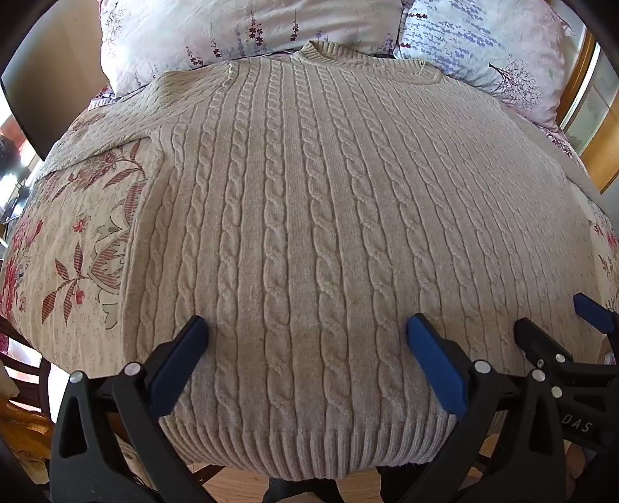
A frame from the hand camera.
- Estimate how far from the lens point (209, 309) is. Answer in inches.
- Depth: 4.1 in.
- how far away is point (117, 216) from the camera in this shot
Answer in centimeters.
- Around 14.2 cm.
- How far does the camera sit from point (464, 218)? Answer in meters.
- It's roughly 0.128 m from the lens.
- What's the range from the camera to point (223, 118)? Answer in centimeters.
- Its depth is about 17.3 cm.
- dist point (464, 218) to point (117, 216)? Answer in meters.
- Somewhere around 0.252 m.
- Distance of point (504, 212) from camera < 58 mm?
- no
